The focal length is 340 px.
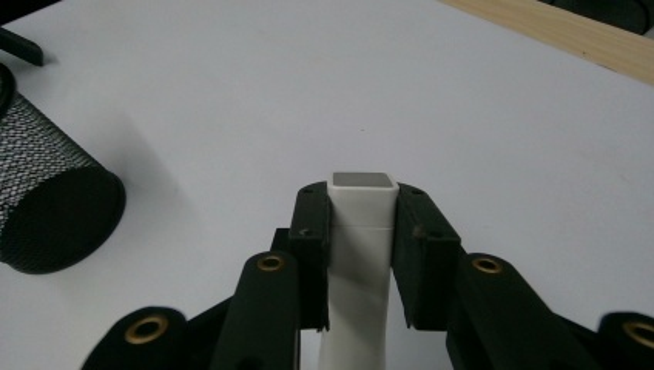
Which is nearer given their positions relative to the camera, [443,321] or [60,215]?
[443,321]

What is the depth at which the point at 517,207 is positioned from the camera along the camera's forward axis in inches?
8.17

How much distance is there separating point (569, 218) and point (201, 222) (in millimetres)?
232

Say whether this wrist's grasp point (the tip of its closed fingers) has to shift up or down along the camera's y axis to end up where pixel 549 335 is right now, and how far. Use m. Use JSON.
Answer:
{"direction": "down", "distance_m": 0.016}

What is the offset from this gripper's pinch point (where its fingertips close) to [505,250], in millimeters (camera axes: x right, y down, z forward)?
(95, 32, 81)

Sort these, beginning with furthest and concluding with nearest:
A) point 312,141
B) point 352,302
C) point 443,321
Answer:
point 312,141 > point 352,302 > point 443,321

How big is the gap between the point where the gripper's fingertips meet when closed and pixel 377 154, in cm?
13.4

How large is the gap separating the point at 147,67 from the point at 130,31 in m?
0.08

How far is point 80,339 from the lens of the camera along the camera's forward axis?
190 mm

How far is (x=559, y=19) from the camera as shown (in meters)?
0.34

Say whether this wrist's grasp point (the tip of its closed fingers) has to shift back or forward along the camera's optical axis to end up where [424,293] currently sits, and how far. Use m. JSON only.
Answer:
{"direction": "back", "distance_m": 0.039}

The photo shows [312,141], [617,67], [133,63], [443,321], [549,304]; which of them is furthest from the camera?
[133,63]

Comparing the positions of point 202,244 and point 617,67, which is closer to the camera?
point 202,244

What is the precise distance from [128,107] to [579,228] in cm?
35.5

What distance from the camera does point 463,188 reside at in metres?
0.22

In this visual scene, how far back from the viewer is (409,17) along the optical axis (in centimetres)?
33.2

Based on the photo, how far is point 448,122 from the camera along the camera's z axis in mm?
251

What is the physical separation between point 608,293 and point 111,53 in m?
0.46

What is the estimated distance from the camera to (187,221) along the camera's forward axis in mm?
226

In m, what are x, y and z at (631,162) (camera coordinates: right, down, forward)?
(0.198, -0.014, 0.217)

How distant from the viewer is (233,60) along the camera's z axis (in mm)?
320

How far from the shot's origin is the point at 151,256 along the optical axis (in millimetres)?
215

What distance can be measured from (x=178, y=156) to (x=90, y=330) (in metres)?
0.13

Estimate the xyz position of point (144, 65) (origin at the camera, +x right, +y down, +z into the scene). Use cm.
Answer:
(-18.2, -11.9, 33.2)

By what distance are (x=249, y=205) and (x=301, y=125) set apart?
78 mm

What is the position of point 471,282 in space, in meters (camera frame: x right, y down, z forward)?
(0.027, 0.019, 0.063)

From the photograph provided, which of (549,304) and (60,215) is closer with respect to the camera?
(549,304)
